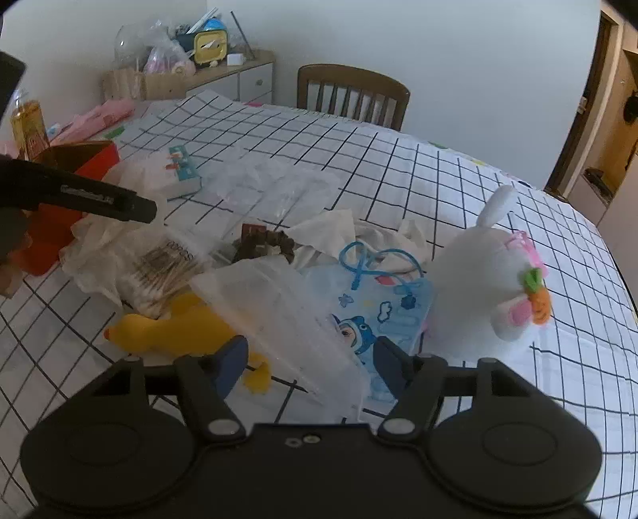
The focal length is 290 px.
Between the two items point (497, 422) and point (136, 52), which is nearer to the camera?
point (497, 422)

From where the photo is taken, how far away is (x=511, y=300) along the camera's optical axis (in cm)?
13.7

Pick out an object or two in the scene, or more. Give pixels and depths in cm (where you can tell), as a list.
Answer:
- bottle (30,123)
- brown scrunchie (263,243): 23.1 cm
- blue cartoon pouch (382,303): 20.7 cm
- white plush rabbit (490,287): 15.4 cm
- clear plastic bag (279,315)
- yellow rubber toy (171,327): 16.8 cm

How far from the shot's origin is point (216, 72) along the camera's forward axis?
74.4cm

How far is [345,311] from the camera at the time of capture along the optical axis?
21.3 centimetres

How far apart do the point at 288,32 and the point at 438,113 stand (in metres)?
0.684

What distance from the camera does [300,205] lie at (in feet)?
1.017

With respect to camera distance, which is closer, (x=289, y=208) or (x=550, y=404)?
(x=550, y=404)

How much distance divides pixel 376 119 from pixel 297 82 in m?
0.344

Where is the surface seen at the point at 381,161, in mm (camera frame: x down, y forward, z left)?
(-162, 405, -99)

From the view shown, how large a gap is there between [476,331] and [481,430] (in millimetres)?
125

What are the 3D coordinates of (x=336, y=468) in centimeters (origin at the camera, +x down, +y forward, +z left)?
(3.6, 4.5, -0.4)

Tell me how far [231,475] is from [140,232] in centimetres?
24.5

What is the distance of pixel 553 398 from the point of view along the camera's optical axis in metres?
0.175

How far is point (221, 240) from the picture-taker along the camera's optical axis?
26.7 centimetres

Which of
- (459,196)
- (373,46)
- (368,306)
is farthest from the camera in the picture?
(373,46)

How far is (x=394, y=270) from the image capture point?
0.782ft

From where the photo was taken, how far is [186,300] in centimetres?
17.4
